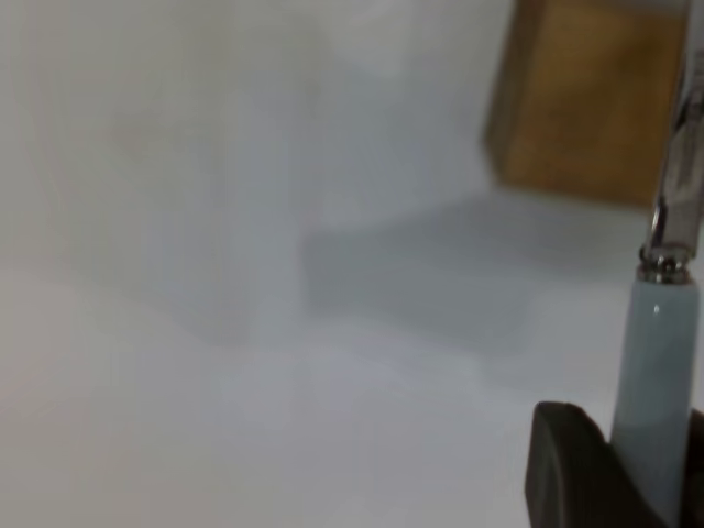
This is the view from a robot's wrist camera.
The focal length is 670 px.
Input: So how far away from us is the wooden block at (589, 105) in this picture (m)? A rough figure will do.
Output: Its depth is about 0.14 meters.
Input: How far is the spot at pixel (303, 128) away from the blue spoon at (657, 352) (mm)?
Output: Roughly 105 millimeters in a straight line.
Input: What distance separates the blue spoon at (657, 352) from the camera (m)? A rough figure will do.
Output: Around 0.10 meters.
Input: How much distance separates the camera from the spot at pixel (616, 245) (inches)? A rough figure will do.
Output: Around 7 inches.
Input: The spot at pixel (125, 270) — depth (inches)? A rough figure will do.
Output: Around 8 inches.
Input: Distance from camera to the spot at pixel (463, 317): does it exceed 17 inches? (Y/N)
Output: N.
